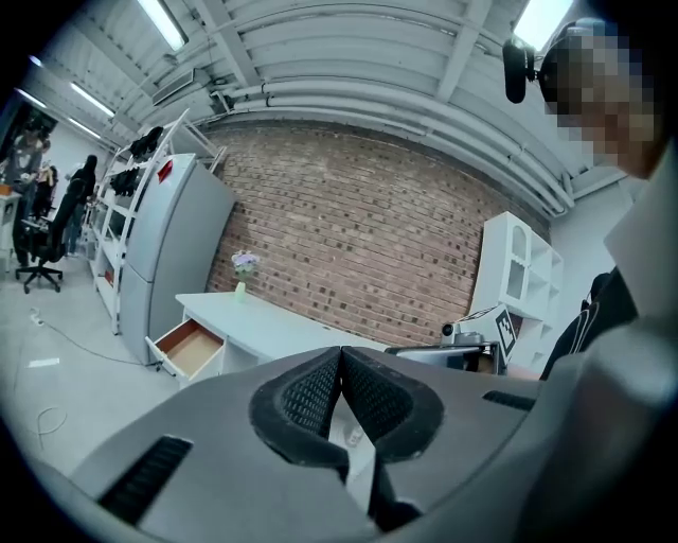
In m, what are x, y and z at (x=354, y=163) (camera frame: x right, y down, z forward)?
(0.127, -0.926, 1.251)

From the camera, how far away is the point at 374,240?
118.4 cm

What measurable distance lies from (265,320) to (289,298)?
0.349 metres

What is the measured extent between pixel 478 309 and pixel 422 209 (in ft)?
2.916

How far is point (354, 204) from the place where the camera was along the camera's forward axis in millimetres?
1218

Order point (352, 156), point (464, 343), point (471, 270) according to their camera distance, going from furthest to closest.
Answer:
1. point (352, 156)
2. point (471, 270)
3. point (464, 343)

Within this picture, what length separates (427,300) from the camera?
1.120 meters

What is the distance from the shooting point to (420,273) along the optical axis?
3.742 feet

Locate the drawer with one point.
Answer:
[189, 349]

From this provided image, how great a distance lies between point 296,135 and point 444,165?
1500 millimetres

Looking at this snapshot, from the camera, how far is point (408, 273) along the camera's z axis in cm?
114.7

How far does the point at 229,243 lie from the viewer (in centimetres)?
125.9

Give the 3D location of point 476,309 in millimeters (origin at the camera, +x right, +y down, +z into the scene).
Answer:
(1018, 299, 963)

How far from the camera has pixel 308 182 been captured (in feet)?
4.129

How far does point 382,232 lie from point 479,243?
0.887 m

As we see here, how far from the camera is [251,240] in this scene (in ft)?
4.092

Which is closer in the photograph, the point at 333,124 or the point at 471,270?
the point at 471,270

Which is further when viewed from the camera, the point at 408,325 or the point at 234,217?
the point at 234,217
